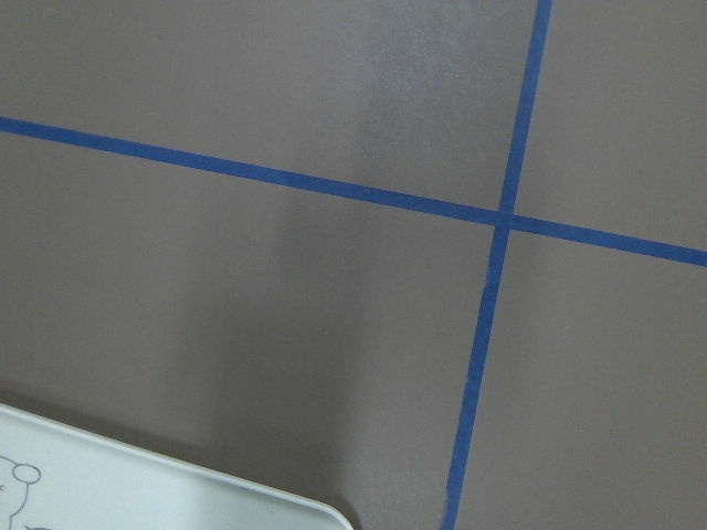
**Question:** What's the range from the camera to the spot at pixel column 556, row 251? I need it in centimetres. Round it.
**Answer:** 34 centimetres.

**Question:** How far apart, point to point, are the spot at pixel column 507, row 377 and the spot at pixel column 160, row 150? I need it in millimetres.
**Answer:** 278 millimetres.

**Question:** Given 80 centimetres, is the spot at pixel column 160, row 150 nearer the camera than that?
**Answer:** Yep.

